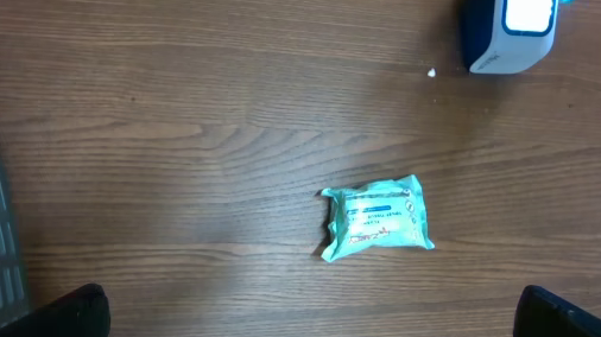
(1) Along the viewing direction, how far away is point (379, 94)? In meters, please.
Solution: Around 0.462 m
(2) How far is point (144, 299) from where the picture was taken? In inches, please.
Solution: Around 14.7 in
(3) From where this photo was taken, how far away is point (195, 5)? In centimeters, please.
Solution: Around 42.8 cm
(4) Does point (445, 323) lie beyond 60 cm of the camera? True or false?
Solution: False
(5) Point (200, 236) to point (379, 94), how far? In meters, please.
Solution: Around 0.262 m
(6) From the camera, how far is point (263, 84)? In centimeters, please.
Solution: Around 43.2 cm
